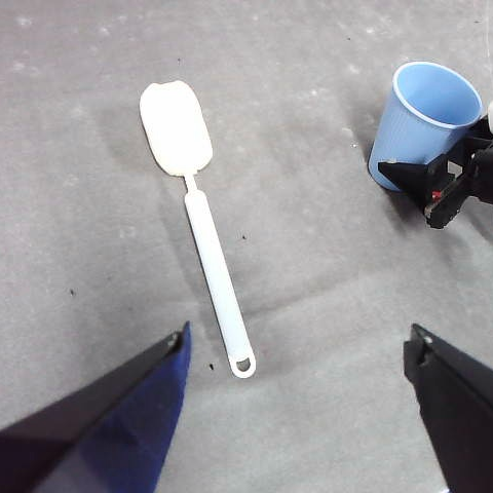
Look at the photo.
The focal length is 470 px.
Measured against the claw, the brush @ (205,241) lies left.
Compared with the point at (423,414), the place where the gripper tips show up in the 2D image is higher.
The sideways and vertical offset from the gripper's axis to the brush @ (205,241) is 80 mm to the left and 61 mm down.
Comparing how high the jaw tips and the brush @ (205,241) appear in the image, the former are lower.
